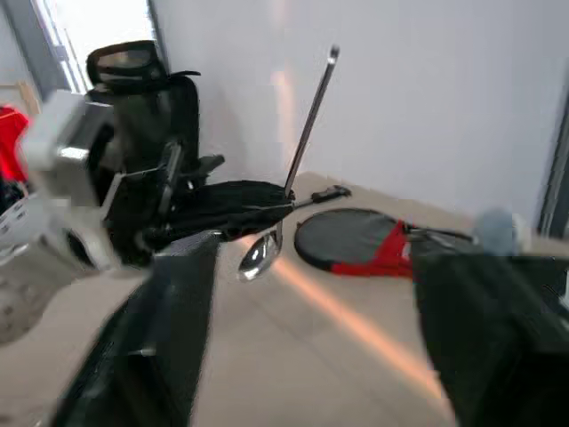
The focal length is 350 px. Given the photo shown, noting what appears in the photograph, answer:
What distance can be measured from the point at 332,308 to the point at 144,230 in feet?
1.083

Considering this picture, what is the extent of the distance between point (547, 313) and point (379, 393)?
336 mm

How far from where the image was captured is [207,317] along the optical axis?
0.089 meters

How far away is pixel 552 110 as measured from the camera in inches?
25.82

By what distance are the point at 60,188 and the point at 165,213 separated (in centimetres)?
5.6

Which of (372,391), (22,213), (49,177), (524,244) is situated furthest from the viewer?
(524,244)

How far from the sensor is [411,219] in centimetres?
63.0

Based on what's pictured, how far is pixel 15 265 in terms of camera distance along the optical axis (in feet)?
0.711

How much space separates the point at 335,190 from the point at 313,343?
0.417 m

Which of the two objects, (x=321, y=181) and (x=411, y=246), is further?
(x=321, y=181)

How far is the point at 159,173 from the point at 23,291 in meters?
0.122

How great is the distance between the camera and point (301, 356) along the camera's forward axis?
1.340 ft

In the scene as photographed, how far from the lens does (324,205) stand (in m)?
0.743

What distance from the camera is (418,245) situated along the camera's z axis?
0.095m

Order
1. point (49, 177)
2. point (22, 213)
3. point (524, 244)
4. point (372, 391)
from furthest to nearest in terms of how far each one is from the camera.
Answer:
point (524, 244) > point (372, 391) > point (22, 213) > point (49, 177)

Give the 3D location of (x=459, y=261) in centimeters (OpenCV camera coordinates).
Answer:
(3.8, 1.0, 7.5)

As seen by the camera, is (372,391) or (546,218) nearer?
(372,391)

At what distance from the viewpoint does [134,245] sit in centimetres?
20.6

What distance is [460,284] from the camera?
0.071 m

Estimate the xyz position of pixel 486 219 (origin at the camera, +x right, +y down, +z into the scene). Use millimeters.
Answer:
(294, 7, 497)

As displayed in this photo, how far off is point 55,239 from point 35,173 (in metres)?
0.070

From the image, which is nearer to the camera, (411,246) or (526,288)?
(526,288)

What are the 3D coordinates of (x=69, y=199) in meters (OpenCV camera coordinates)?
(-0.109, -0.008, 0.179)
